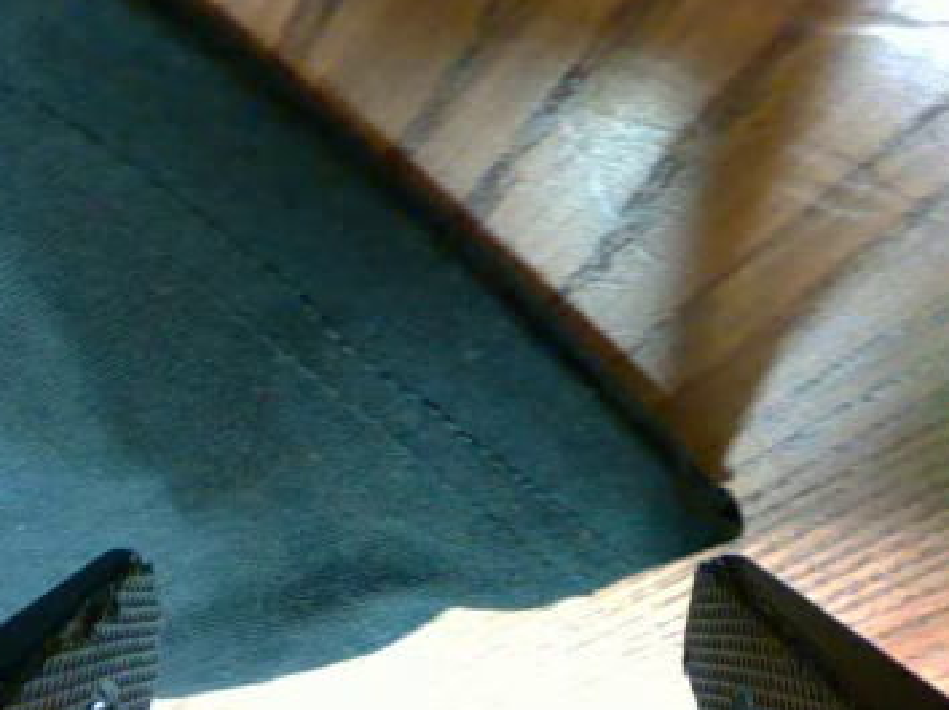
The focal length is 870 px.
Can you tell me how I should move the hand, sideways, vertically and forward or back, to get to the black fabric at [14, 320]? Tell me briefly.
The fingertips need to go 41 mm to the left, 31 mm up and 7 mm forward.
